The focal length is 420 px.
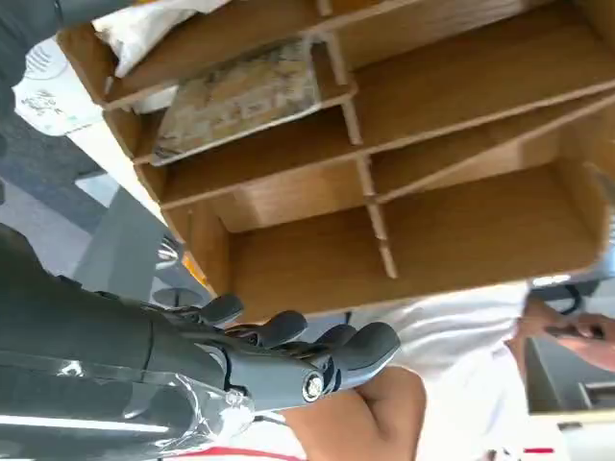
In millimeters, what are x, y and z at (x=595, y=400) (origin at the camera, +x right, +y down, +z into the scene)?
(1402, 836, 2109)

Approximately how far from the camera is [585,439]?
229.8cm

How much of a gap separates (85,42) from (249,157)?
3.24 inches

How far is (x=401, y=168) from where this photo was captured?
0.194 metres

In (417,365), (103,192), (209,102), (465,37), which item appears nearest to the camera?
(209,102)

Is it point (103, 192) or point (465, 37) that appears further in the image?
point (103, 192)

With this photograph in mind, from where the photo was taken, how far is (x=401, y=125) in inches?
6.91

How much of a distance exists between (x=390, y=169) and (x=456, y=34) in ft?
0.222

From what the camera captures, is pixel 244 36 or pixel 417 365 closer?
pixel 244 36

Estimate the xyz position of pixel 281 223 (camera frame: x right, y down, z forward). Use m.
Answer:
(-0.017, -0.004, 0.259)

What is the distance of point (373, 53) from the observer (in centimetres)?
19.7

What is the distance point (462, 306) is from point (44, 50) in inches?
25.96

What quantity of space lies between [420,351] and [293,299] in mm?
509

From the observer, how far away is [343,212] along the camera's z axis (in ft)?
0.823

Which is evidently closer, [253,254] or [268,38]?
[268,38]

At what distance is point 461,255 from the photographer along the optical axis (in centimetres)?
21.8

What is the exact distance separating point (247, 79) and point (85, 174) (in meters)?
1.496

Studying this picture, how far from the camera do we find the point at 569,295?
990 mm

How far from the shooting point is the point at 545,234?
8.37 inches

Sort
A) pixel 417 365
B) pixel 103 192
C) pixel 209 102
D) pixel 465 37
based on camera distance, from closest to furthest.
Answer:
pixel 209 102 < pixel 465 37 < pixel 417 365 < pixel 103 192

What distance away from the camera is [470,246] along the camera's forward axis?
220 millimetres

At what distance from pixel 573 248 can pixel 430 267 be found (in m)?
0.066

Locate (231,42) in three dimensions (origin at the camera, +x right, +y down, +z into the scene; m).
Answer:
(-0.030, -0.073, 0.159)
